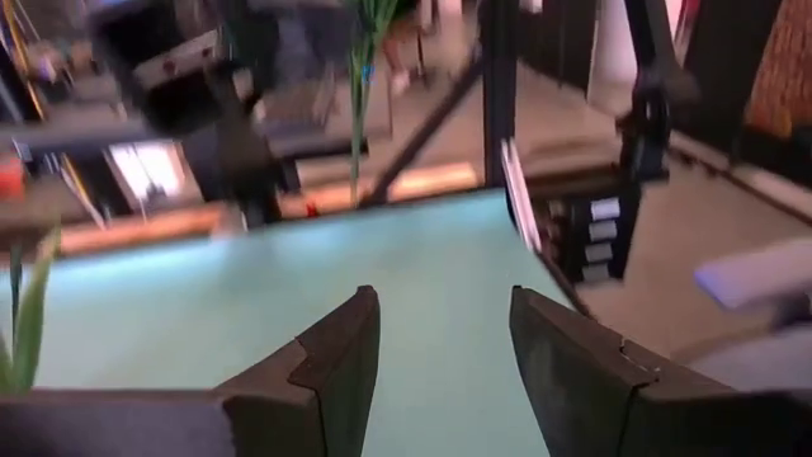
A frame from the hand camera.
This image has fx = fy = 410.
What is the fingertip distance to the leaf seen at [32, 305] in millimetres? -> 200
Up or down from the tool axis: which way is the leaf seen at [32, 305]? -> down
